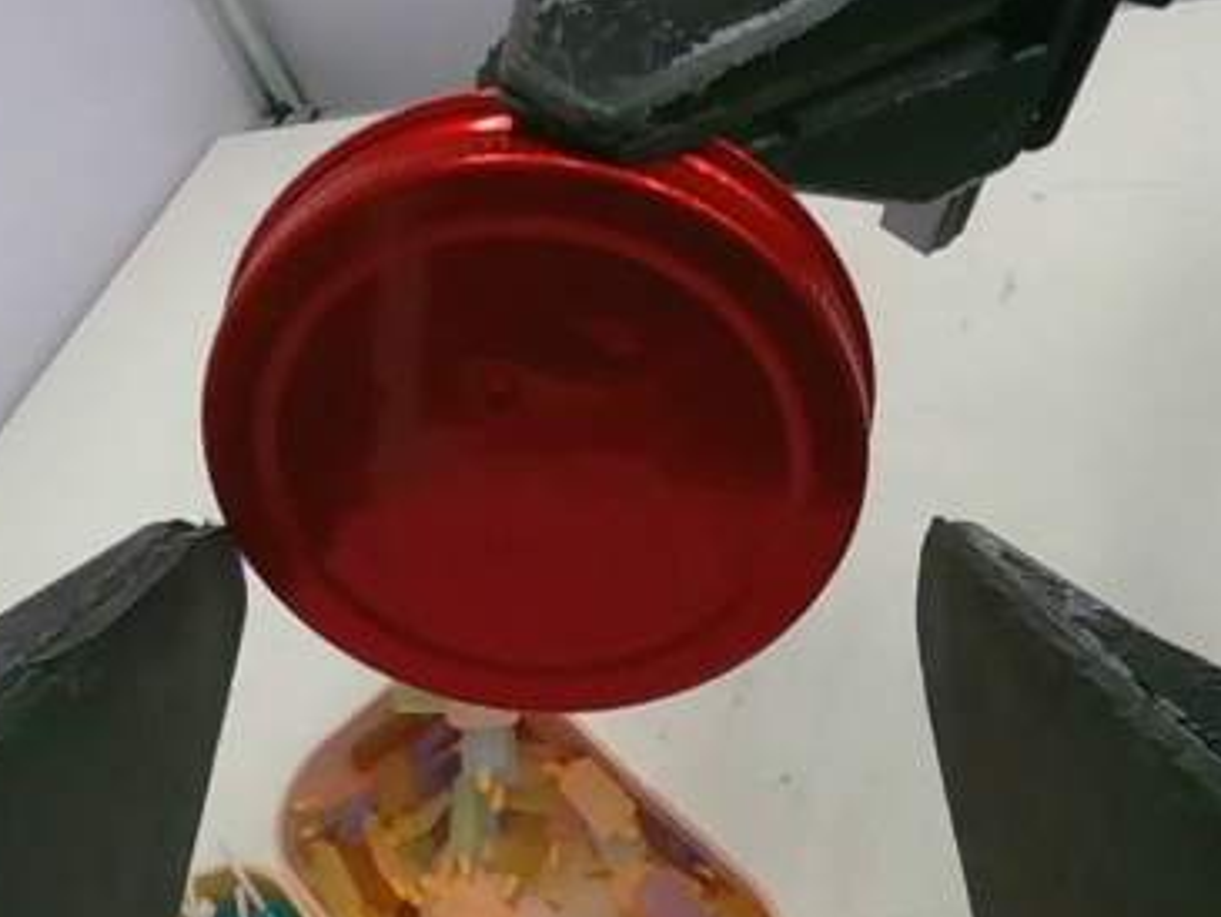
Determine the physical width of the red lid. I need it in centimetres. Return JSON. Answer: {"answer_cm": 6.2}
